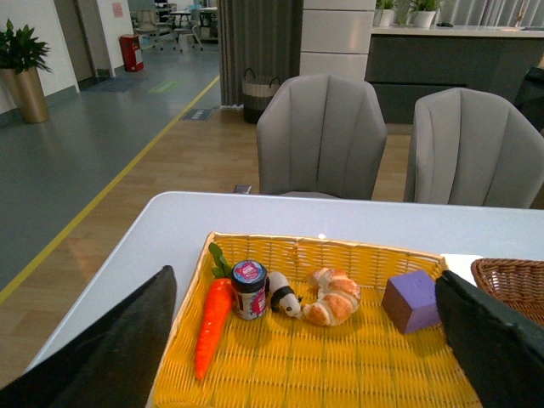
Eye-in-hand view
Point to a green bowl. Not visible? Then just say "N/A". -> N/A
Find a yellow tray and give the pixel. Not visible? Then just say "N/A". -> [340, 374]
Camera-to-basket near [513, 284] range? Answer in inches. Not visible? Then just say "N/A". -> ~20.9 inches.
